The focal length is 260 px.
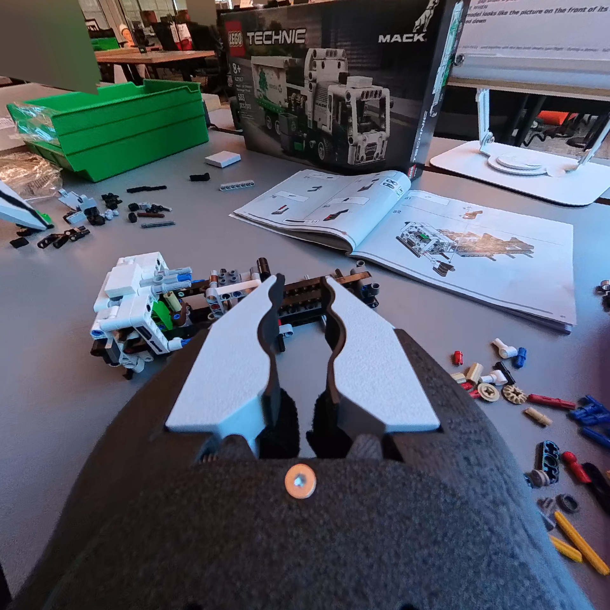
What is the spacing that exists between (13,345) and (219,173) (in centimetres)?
37.4

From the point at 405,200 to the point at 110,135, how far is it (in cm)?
50.5

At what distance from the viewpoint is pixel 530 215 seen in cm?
31.7

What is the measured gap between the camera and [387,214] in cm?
32.4

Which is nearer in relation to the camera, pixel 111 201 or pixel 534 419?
pixel 534 419

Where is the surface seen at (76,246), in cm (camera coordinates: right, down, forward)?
(-28.9, -7.4, 32.3)

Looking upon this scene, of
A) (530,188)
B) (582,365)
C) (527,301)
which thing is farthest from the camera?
(530,188)

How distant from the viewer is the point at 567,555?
0.389 ft

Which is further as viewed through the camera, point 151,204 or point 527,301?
point 151,204

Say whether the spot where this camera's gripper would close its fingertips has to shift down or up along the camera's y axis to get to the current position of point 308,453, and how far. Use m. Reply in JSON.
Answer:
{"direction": "down", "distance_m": 0.105}

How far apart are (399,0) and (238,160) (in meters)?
0.325

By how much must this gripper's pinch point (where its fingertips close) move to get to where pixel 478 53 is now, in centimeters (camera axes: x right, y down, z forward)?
(20.6, -28.3, 15.1)

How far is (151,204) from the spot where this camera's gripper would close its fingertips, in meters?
0.363

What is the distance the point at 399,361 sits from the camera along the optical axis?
0.081 meters

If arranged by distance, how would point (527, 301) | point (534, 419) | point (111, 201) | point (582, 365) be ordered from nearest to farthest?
point (534, 419) → point (582, 365) → point (527, 301) → point (111, 201)

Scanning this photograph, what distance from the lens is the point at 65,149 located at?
15.93 inches

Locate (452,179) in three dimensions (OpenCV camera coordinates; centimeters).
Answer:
(22.7, -19.2, 39.4)

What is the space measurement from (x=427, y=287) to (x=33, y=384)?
1.108ft

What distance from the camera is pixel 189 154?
0.536m

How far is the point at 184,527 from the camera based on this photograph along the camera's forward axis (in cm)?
4.4

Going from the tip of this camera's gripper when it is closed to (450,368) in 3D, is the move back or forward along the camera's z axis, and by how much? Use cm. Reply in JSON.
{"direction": "forward", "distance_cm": 3.5}

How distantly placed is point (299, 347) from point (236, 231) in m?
0.195

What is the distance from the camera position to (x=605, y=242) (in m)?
0.275

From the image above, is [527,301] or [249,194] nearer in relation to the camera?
[527,301]

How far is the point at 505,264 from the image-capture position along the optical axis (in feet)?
0.835

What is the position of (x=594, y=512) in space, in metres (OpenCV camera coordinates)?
(0.148, 0.106, 0.130)

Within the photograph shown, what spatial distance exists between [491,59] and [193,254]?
1.344 ft
